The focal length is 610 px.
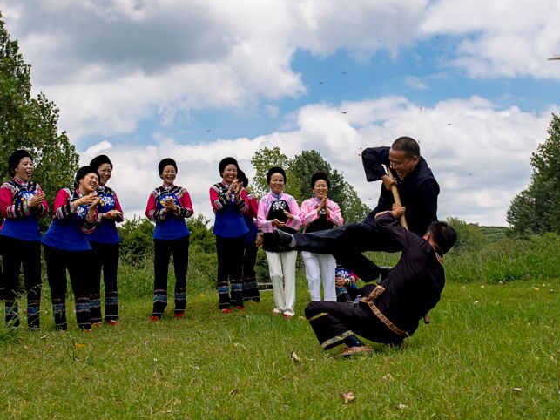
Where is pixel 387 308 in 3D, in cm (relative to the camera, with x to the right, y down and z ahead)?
(99, 90, 566)

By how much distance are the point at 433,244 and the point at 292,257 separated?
4.12 metres

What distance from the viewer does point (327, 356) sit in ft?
18.2

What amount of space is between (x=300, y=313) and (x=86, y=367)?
15.5 ft

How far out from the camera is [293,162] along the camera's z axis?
43092mm

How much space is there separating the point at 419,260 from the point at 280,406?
215cm

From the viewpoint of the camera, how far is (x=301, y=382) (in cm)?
451

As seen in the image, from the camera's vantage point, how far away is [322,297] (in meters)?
10.5

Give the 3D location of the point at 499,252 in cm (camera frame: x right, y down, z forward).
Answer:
(632, 121, 1787)

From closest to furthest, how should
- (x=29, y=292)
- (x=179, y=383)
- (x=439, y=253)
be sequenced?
(x=179, y=383) < (x=439, y=253) < (x=29, y=292)

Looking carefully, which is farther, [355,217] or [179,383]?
[355,217]

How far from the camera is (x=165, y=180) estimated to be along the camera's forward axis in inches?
371

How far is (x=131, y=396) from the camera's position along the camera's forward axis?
14.2 feet

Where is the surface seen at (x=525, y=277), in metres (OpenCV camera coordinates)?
(5.81, 1.60, 14.72)

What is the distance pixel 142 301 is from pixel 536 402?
1031 cm

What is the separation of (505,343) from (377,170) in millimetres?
2049

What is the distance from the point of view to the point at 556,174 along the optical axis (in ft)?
175

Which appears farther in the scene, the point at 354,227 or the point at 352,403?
the point at 354,227

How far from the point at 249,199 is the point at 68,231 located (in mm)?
3791

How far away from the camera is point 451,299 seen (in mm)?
11495

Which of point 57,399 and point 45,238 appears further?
point 45,238

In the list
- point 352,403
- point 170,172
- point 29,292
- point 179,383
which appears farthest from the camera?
point 170,172

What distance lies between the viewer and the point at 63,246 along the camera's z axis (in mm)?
7918
